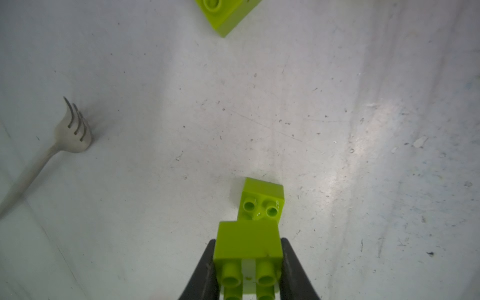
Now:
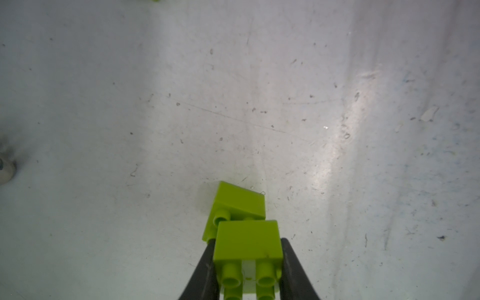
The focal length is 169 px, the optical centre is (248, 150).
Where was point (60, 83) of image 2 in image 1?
[143, 84]
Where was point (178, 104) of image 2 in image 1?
[223, 109]
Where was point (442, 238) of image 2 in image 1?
[431, 254]
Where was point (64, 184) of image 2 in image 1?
[124, 159]
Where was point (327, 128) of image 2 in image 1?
[336, 143]
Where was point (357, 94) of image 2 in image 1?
[362, 119]
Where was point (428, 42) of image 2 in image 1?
[420, 87]
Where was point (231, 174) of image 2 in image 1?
[254, 170]
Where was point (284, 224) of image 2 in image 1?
[292, 219]
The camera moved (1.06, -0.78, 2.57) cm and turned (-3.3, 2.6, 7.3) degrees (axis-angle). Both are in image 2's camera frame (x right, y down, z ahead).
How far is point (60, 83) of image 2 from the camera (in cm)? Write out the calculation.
Same point in image 1: (143, 84)
Lens distortion: small
Corrected for the turn = (143, 84) rotated by (3.3, -2.6, -7.3) degrees = (121, 86)
Disparity in x = 121 - 60 = 61 px
Pixels from centre = 121 - 248 = -127 px
Depth = (focal length × move right - pixels from centre × move ahead) / disparity = (169 × 1.06 - (-127) × 2.57) / 61 = (179.14 - (-326.39)) / 61 = 505.53 / 61 = 8.3 cm
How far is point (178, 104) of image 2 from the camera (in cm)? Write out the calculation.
Same point in image 1: (223, 109)
Lens distortion: small
Corrected for the turn = (223, 109) rotated by (3.3, -2.6, -7.3) degrees = (209, 102)
Disparity in x = 209 - 178 = 31 px
Pixels from centre = 209 - 248 = -39 px
Depth = (focal length × move right - pixels from centre × move ahead) / disparity = (169 × 1.06 - (-39) × 2.57) / 31 = (179.14 - (-100.23)) / 31 = 279.37 / 31 = 9.0 cm
